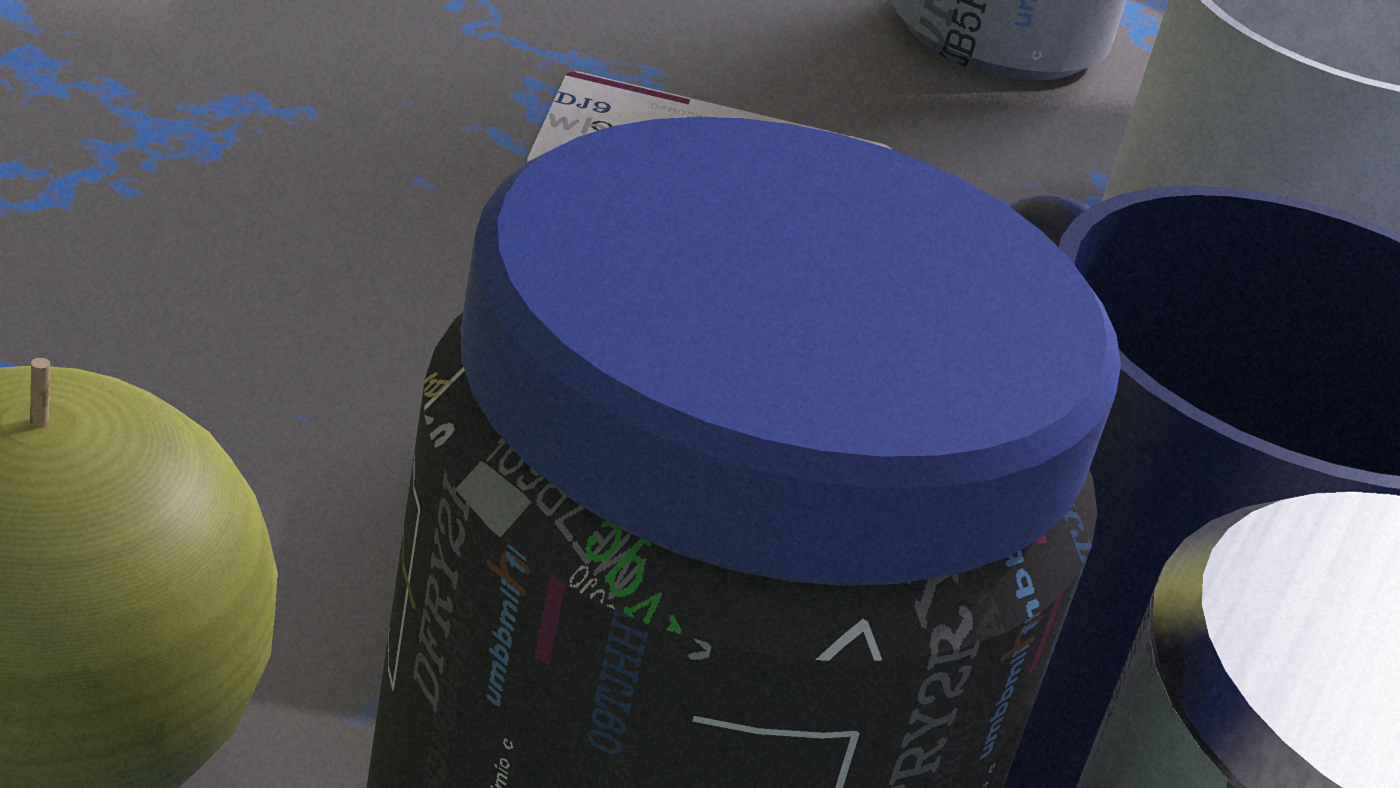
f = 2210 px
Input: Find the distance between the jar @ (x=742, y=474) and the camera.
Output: The depth is 7.6 inches.
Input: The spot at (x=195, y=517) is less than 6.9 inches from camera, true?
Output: no
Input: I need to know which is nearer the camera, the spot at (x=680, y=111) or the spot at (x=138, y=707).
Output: The closer one is the spot at (x=138, y=707).
